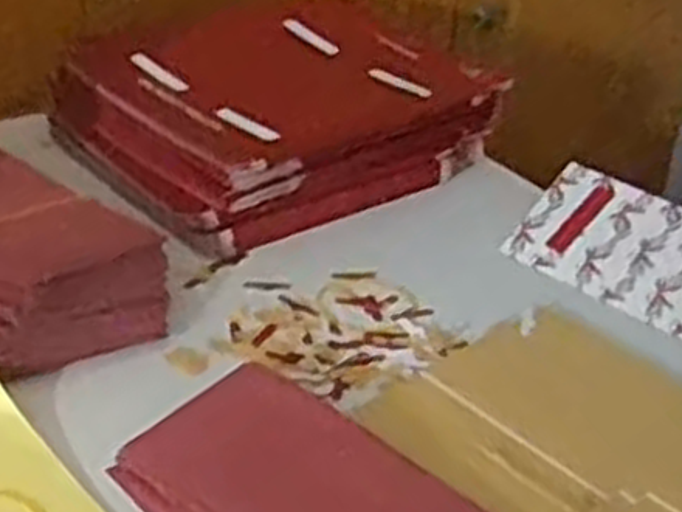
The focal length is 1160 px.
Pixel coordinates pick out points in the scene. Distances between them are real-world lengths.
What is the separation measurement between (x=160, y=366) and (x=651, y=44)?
1.084 metres

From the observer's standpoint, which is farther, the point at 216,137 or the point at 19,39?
the point at 19,39

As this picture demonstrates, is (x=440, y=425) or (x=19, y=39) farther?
(x=19, y=39)

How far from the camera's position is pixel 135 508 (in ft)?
1.760

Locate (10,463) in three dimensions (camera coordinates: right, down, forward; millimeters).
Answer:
(-157, 99, 550)

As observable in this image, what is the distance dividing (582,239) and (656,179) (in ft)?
2.910

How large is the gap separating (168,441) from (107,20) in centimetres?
44.3

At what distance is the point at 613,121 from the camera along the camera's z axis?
5.242 feet

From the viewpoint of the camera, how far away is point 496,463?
0.581 m

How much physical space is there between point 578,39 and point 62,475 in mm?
1174

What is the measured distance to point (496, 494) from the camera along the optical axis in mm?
559

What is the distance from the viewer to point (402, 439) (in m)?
0.585

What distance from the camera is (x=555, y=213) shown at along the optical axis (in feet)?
2.567

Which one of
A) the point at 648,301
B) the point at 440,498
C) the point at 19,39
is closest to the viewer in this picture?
the point at 440,498

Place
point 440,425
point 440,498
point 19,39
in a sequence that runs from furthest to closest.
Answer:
point 19,39
point 440,425
point 440,498

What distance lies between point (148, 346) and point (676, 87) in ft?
3.614

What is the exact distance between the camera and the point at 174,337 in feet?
2.146

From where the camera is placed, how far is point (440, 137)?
0.834m

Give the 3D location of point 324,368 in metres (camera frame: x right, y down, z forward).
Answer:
(-0.009, 0.063, 0.645)

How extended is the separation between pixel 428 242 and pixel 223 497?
1.185 ft

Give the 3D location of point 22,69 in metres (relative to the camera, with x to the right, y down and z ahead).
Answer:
(-0.239, -0.138, 0.904)

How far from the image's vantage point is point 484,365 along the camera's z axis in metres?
0.659

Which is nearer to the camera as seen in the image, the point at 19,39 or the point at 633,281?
the point at 633,281
